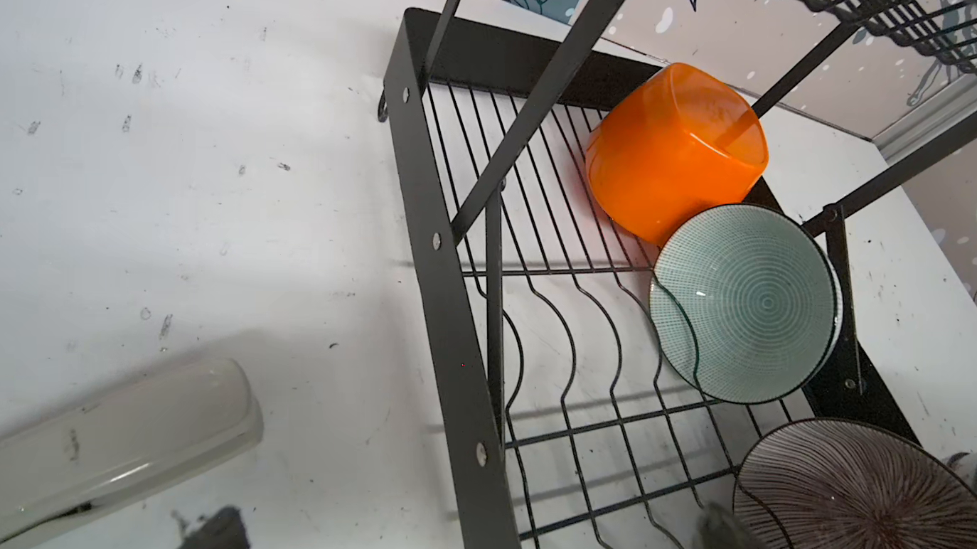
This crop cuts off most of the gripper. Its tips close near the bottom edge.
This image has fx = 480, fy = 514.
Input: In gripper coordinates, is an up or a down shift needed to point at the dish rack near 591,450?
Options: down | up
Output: down
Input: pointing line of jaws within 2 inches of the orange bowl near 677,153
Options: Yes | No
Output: No
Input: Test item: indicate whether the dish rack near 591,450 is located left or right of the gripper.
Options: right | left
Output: right
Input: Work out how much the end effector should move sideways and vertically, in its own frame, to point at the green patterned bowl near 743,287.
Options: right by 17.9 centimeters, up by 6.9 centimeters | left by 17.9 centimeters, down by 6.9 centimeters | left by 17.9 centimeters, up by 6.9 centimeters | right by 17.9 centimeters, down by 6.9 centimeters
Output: right by 17.9 centimeters, down by 6.9 centimeters
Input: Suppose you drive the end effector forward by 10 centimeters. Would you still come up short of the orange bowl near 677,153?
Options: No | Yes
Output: Yes
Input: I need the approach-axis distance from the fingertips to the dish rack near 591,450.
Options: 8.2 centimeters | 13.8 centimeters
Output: 13.8 centimeters
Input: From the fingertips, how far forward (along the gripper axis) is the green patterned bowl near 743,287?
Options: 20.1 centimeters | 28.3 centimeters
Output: 20.1 centimeters
